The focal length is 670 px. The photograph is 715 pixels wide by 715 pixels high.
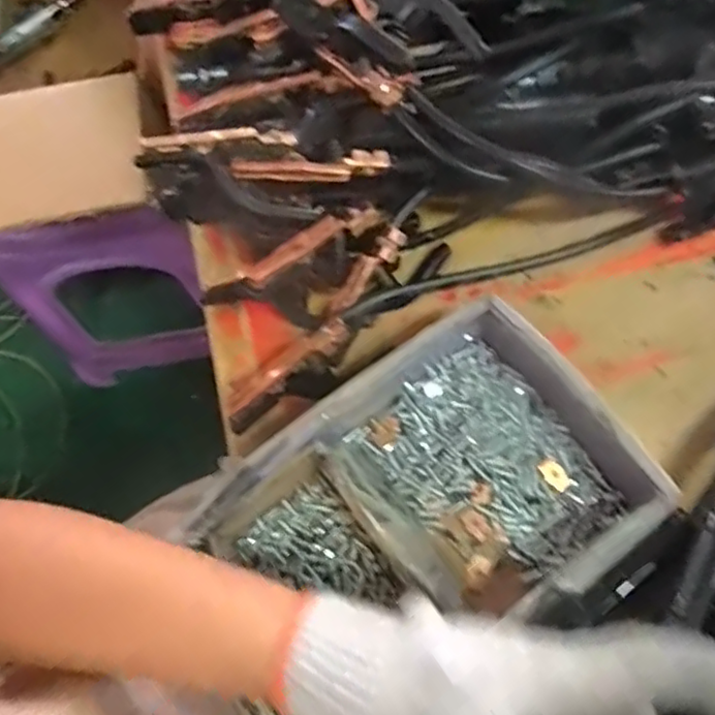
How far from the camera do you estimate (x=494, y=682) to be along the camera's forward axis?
0.23 metres

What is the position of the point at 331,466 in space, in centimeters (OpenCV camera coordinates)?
(-1.5, 6.6, 40.0)

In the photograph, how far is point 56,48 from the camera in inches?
37.32

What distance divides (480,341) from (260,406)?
0.15 m

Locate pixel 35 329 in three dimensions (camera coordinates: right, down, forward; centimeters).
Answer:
(-61.7, -5.2, 132.0)

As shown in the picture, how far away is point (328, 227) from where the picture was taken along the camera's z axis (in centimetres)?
42.9

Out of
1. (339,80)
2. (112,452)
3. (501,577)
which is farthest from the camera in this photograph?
(112,452)

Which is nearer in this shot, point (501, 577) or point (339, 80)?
point (501, 577)

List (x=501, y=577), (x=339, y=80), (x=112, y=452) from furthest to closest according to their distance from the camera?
(x=112, y=452), (x=339, y=80), (x=501, y=577)

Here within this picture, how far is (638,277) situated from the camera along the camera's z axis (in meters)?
0.48

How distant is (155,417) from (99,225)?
0.56m

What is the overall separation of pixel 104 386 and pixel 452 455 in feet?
3.46

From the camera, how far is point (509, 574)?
41.5 centimetres

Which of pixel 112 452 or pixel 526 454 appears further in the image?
pixel 112 452

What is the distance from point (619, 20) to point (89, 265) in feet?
2.39

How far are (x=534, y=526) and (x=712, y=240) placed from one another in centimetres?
25.3

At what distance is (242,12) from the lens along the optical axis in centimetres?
48.1

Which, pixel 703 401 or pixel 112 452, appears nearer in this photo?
pixel 703 401

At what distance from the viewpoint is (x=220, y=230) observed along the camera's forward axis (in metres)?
0.51

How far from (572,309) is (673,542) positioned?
6.89 inches

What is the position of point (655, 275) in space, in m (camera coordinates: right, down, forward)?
(0.217, -0.059, 0.478)

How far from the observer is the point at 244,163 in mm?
418

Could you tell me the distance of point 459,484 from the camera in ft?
1.41
